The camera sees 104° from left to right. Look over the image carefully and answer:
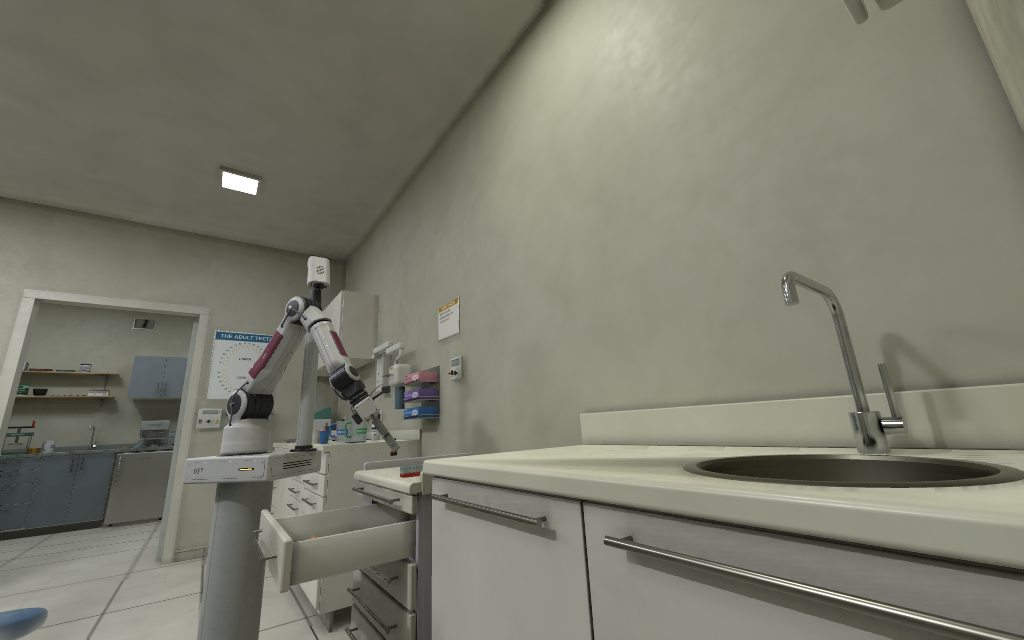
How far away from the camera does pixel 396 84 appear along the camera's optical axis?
7.508 ft

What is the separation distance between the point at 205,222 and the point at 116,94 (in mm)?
1535

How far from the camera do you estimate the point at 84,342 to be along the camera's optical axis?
5331 millimetres

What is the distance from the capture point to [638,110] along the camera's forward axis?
1361 mm

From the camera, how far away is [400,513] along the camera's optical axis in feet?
4.673

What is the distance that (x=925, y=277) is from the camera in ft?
2.471

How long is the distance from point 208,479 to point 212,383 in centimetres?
290.0

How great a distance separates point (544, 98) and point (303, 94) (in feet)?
4.865

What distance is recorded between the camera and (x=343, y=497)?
2.128 metres

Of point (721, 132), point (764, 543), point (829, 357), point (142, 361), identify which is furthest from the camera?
point (142, 361)

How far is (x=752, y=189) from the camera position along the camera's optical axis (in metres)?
1.027

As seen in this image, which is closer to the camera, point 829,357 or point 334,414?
point 829,357

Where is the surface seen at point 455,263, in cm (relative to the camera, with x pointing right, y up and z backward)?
(-33.2, 33.2, -235.2)

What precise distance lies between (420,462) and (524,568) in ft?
3.387

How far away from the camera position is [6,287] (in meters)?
3.034

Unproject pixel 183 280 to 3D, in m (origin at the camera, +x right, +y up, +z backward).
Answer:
(-3.019, 0.363, -3.682)

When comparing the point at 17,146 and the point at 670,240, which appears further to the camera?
the point at 17,146

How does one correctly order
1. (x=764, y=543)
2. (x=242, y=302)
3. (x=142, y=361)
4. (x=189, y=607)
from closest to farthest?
(x=764, y=543)
(x=189, y=607)
(x=242, y=302)
(x=142, y=361)

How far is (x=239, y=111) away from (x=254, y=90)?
9.25 inches

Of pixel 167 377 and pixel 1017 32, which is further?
pixel 167 377

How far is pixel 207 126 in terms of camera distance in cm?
252.8

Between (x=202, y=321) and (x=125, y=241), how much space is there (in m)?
0.899

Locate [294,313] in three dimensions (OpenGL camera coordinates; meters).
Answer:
(-0.770, 0.023, -1.418)
